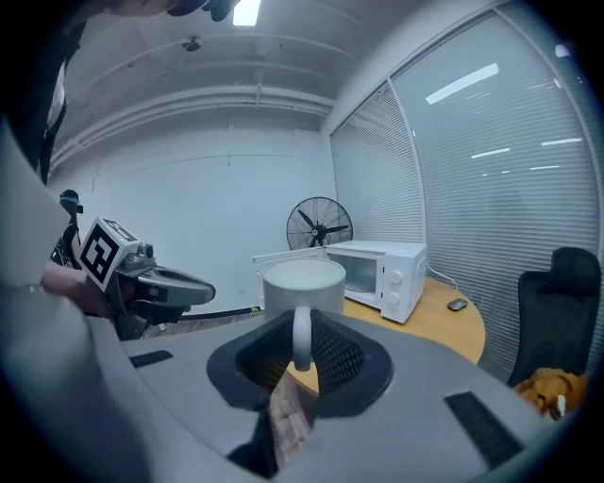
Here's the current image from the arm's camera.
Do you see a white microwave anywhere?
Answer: yes
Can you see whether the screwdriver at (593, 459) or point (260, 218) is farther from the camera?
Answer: The camera can't see the screwdriver from here.
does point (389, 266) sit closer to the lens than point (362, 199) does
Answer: yes
